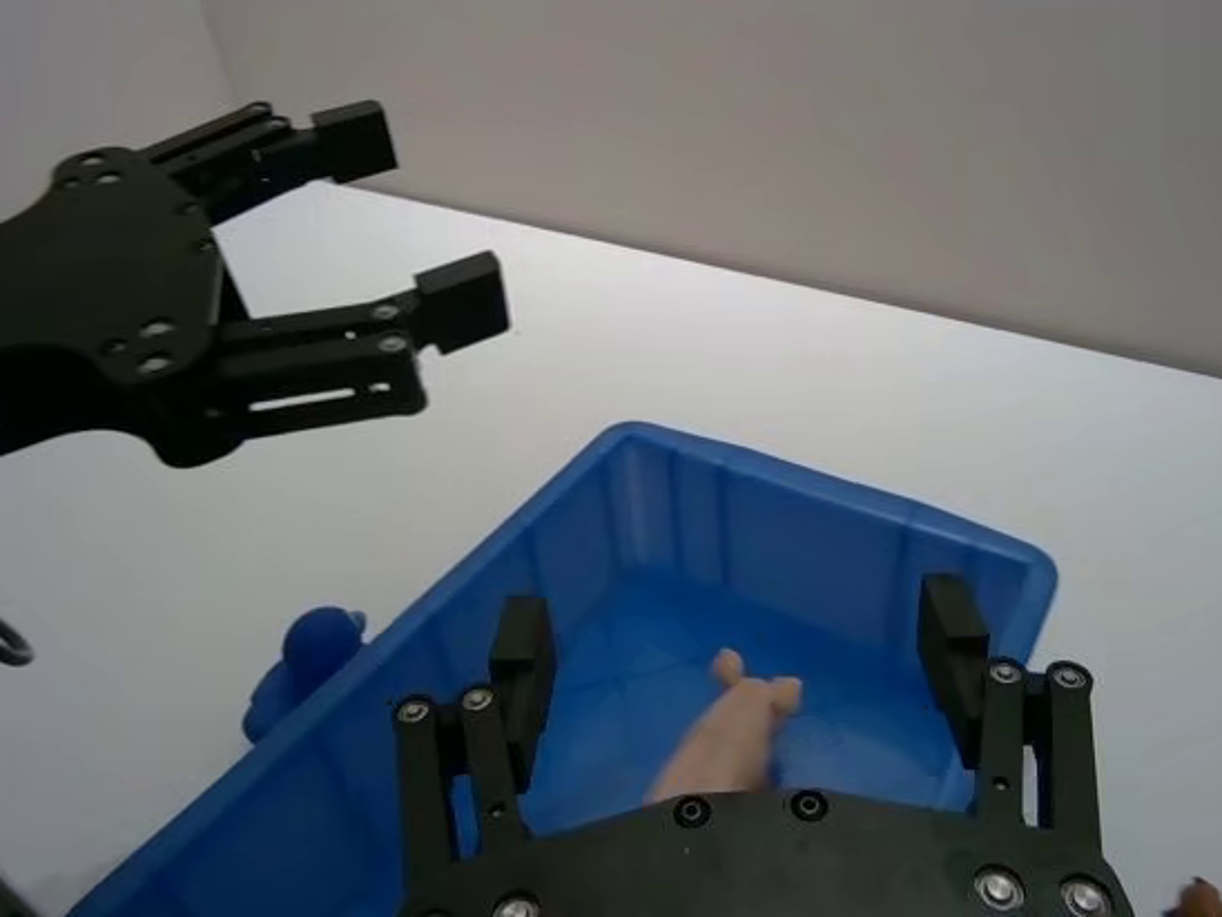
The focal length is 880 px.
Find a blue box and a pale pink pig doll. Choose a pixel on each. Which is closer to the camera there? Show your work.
Blue box: pixel (676, 545), depth ≈ 37.4 cm
Pale pink pig doll: pixel (725, 750), depth ≈ 25.7 cm
Compare the depths: 25.7 < 37.4
Closer to the camera: pale pink pig doll
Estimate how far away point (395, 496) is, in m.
0.44
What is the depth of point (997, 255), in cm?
53.5
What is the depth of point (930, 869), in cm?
10.3
